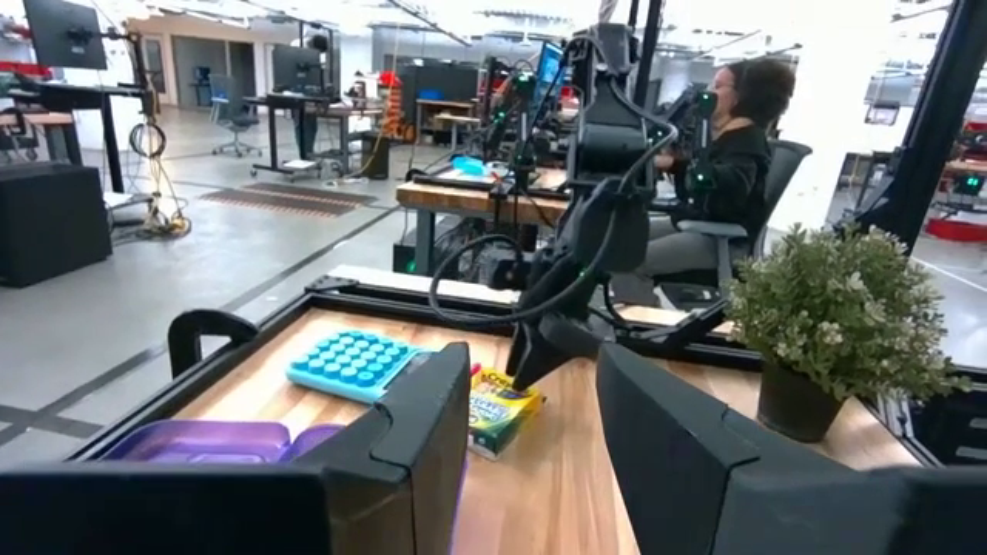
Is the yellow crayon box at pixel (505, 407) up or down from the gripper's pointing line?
Down.
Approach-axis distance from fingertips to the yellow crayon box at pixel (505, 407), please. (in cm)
31.9 centimeters.
